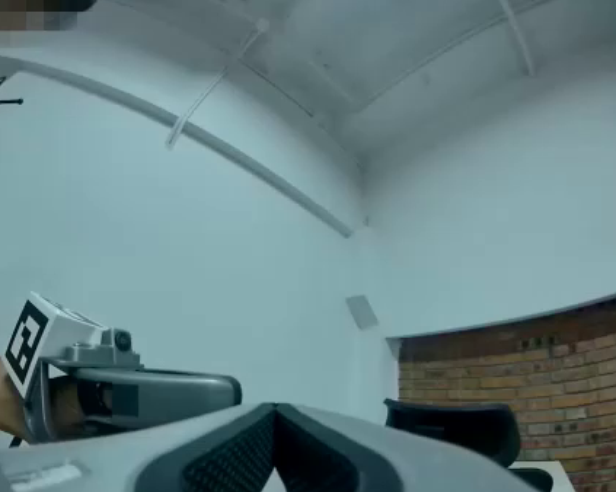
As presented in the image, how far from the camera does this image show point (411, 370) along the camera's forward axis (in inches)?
47.56

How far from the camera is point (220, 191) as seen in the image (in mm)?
1069

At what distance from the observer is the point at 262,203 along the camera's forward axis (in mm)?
1242

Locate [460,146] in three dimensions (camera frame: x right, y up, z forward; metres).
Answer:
(1.182, 0.805, 1.555)

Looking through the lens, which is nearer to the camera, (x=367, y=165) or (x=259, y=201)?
(x=259, y=201)

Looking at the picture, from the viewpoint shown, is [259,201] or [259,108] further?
[259,108]

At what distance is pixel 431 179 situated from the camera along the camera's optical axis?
64.29 inches

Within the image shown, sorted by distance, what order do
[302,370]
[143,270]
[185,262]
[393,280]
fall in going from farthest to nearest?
[393,280]
[302,370]
[185,262]
[143,270]

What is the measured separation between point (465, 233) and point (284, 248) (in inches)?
44.01

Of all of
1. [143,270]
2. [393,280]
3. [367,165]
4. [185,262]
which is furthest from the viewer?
[367,165]

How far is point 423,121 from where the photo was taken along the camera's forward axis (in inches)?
76.00

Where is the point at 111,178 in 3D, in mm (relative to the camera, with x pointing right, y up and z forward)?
(-791, 324, 710)

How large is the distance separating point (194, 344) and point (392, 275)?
1299mm

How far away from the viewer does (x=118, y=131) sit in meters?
0.798

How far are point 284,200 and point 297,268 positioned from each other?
0.448 meters

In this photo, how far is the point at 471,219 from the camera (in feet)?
4.231

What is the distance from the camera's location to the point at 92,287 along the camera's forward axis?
1.737 feet

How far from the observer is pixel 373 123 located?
6.656 feet

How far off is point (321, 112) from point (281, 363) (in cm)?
214.3

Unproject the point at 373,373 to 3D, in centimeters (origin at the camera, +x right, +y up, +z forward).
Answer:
(42.4, -75.8, 119.1)

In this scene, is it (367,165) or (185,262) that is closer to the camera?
(185,262)

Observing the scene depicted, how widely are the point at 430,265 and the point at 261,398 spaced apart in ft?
4.102

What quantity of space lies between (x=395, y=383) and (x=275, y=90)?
95.22 inches
